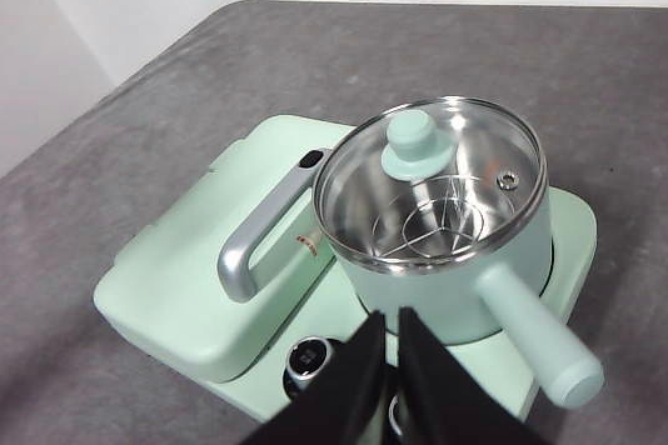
Question: Do you know how wide the lid knob @ 419,150 is?
Answer: 1.7 inches

Question: the depth at the lid knob @ 419,150?
Answer: 13.9 inches

